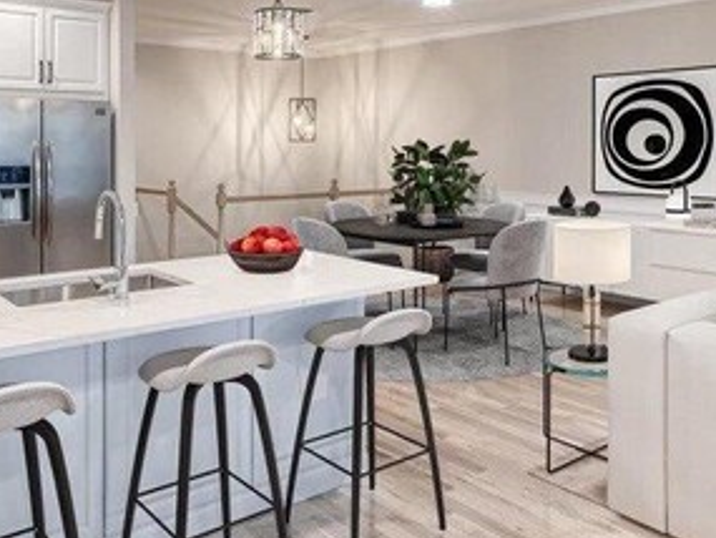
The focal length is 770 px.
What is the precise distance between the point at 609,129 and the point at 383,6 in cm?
219

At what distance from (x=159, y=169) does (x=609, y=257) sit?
6.30 meters

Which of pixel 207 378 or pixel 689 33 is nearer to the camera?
pixel 207 378

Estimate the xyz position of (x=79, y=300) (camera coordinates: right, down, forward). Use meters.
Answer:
(-0.91, 0.10, 2.40)

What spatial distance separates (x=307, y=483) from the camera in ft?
10.7

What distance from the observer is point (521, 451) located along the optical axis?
12.6ft

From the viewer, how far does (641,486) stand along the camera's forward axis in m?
3.16

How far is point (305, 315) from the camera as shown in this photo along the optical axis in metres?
3.12

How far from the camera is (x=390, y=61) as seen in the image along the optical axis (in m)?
8.69

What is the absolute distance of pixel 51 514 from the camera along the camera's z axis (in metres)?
2.45

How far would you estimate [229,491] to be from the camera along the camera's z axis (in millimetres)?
2859

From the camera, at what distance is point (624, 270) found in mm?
3358

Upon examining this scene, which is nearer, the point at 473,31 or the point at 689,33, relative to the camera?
the point at 689,33

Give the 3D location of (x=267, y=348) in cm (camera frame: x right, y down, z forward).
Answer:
(-29, 24, 239)

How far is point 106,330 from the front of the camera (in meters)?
2.08

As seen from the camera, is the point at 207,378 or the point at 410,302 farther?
the point at 410,302

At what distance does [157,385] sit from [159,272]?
778 millimetres

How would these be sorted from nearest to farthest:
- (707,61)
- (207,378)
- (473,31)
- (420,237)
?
(207,378) < (420,237) < (707,61) < (473,31)

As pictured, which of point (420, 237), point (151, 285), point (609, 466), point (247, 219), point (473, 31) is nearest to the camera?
point (151, 285)

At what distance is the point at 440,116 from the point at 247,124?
2.47 metres

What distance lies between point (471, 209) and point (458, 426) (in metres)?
3.54

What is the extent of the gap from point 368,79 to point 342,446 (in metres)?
6.36

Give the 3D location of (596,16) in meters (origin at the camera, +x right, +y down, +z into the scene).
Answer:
(2.02, -2.22, 6.92)
